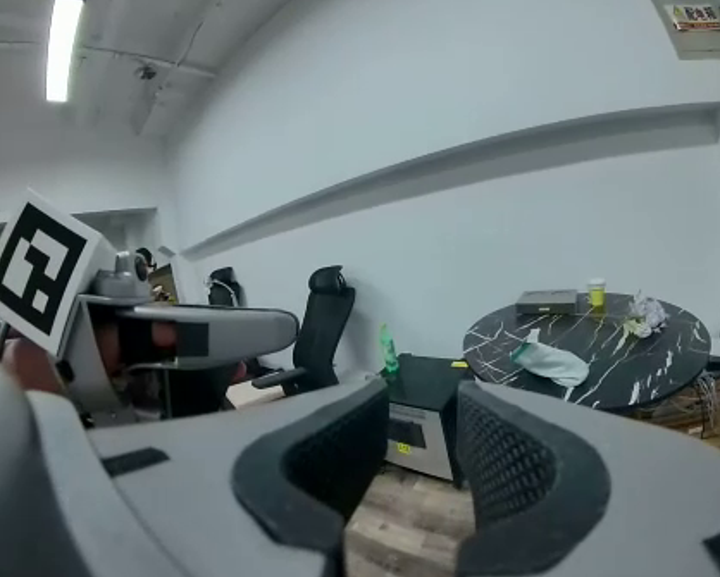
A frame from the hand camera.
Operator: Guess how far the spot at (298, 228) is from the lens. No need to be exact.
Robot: about 74 inches
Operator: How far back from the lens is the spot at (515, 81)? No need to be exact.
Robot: about 29 inches
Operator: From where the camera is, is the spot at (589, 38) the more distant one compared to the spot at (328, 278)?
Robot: no
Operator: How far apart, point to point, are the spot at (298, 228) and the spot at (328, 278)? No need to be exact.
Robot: about 21 inches
